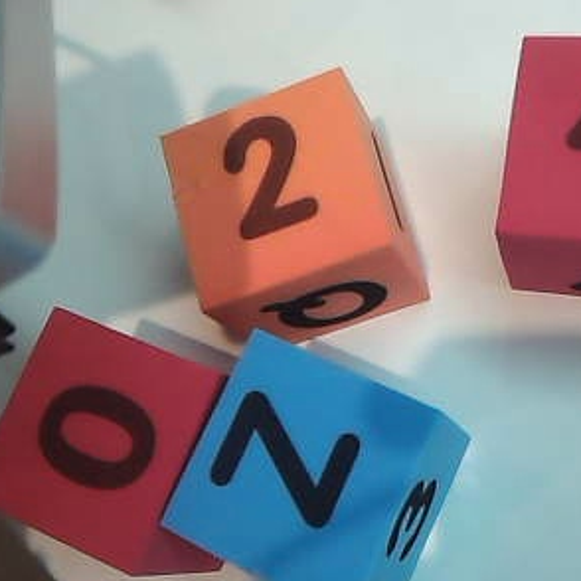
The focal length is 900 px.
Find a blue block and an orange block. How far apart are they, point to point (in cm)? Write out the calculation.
Blue block: at (321, 471), depth ~ 20.0 cm
Orange block: at (299, 240), depth ~ 21.6 cm
Difference across the image ~ 5.3 cm
Depth difference = 21.6 - 20.0 = 1.6 cm
Total distance = sqrt(difference across the image**2 + depth difference**2) = sqrt(5.3**2 + 1.6**2) = 5.5 cm
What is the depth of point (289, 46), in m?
0.292
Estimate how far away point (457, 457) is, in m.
0.234
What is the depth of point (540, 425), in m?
0.241
